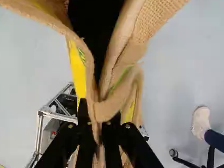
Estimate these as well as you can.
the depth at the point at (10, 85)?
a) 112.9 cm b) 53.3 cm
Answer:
a)
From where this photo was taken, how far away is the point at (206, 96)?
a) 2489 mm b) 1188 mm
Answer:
b)
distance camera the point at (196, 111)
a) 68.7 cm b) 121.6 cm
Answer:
b)
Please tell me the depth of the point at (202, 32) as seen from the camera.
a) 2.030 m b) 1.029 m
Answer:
b)
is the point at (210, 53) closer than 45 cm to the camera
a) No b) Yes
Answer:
a)
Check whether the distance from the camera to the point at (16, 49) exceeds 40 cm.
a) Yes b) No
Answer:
a)
